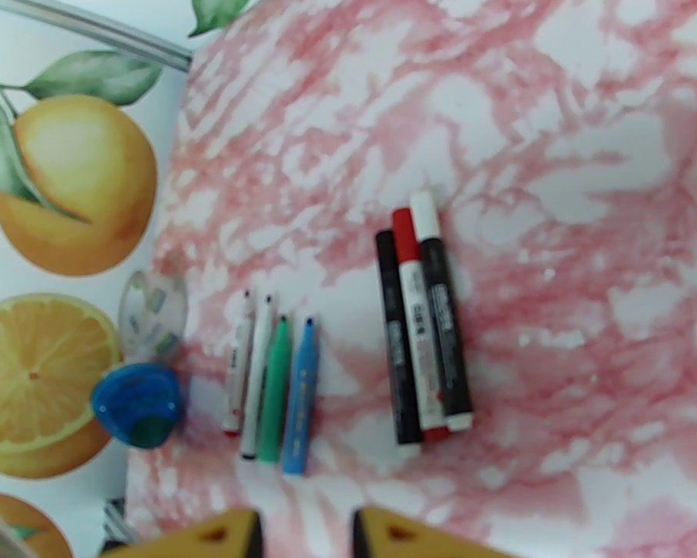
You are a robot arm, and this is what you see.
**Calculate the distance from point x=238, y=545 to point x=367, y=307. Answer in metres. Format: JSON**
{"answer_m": 0.281}

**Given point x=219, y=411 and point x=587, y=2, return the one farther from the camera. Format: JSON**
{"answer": "point x=219, y=411"}

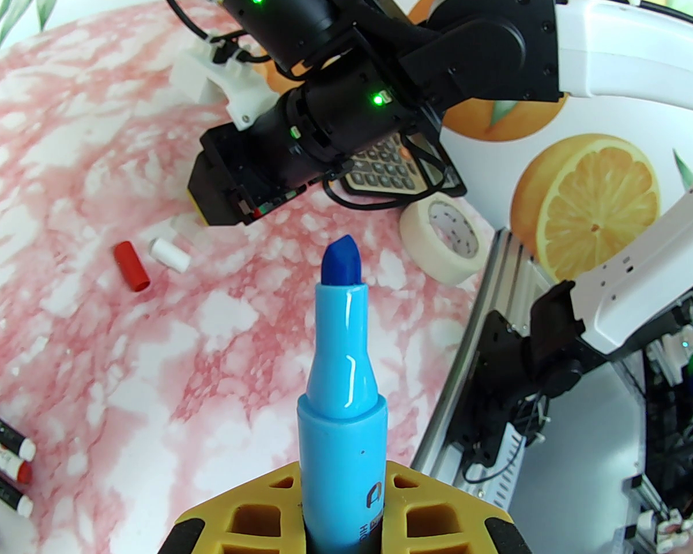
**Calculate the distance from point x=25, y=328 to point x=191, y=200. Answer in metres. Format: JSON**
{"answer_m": 0.186}

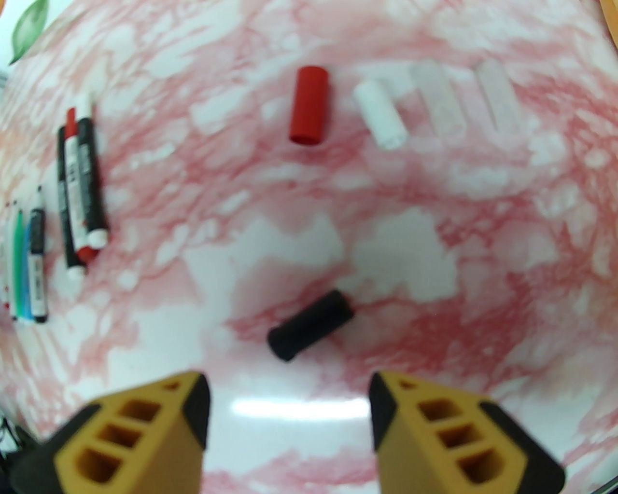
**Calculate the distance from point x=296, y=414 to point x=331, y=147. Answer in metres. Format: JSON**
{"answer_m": 0.131}

